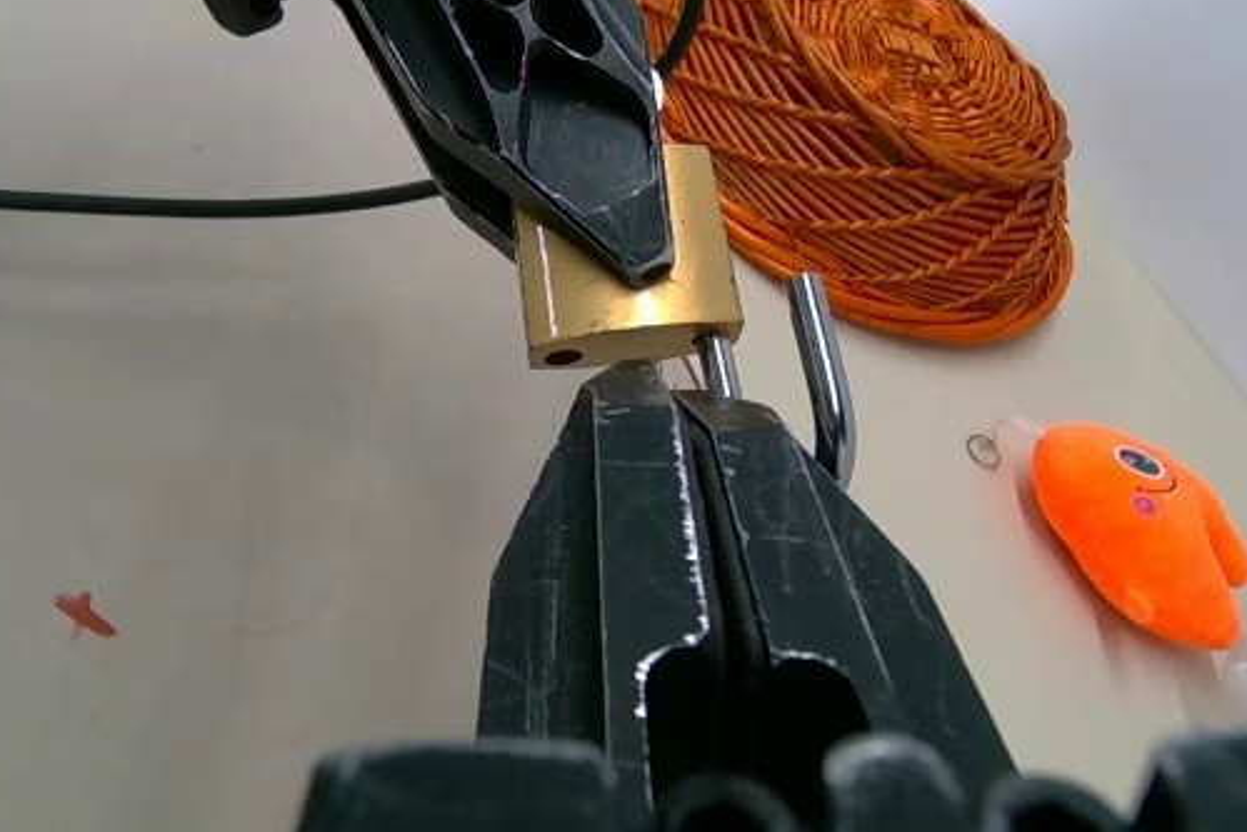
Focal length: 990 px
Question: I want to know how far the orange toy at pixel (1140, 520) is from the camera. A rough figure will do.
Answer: 0.39 m

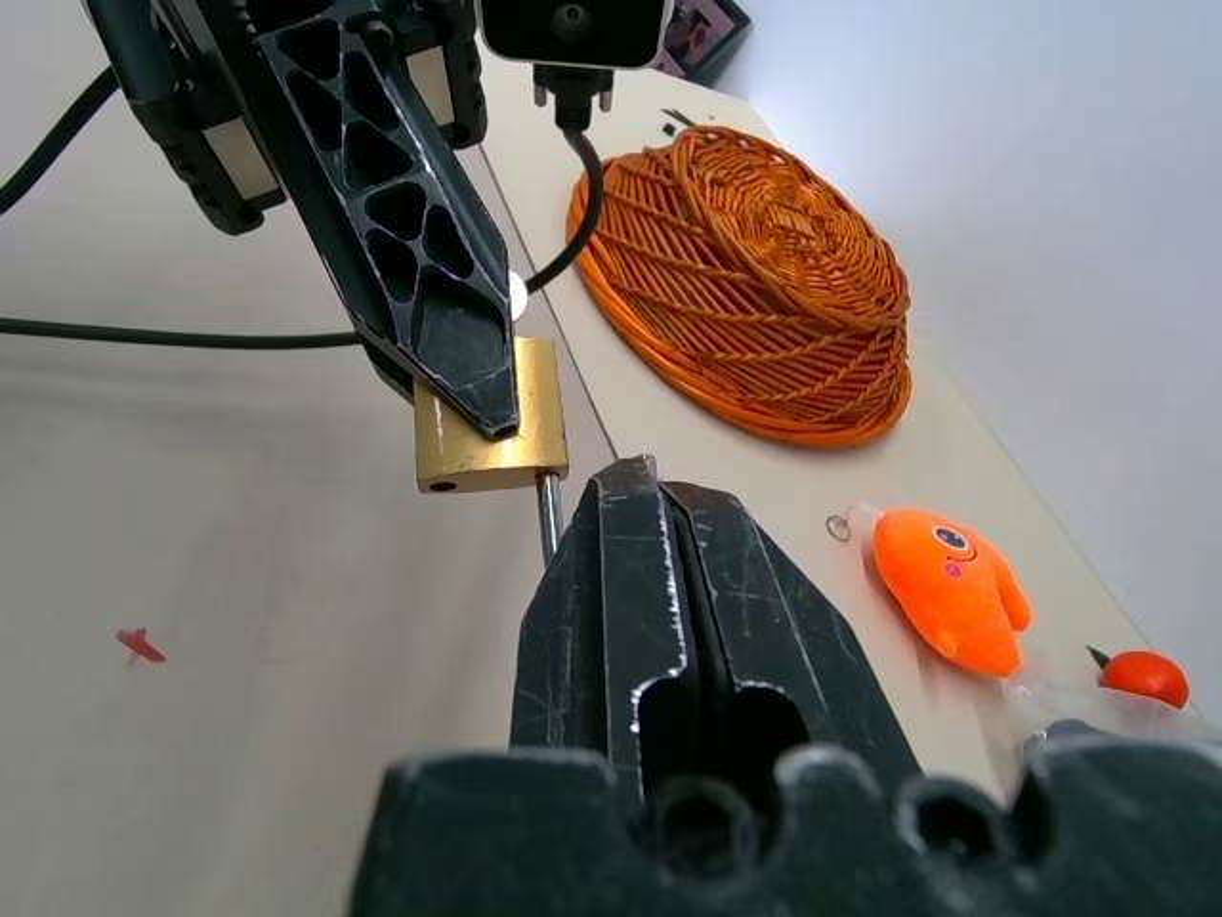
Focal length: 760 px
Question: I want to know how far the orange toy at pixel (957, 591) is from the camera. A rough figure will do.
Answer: 0.40 m

